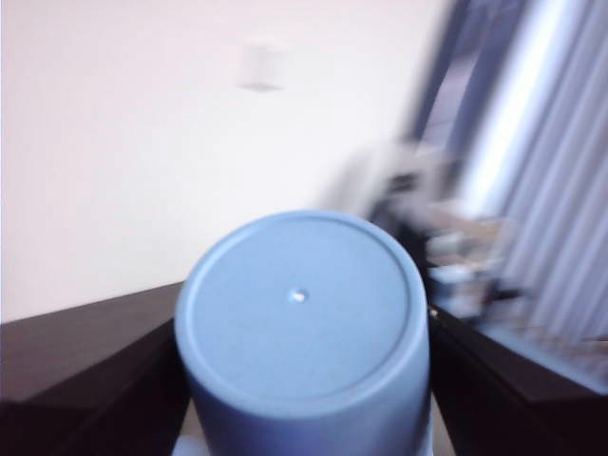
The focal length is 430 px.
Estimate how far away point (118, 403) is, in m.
0.083
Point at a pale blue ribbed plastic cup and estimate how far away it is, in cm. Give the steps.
Position in the image: (300, 315)
Edge pixels: (176, 333), (427, 333)
Size in the image = 427 - 176 = 251 px
Physical size: about 5.3 cm
Depth = focal length * physical size / size in the image = 430 * 5.3 / 251 = 9.1 cm
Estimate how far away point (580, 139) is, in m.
2.260
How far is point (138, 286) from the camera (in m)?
0.912
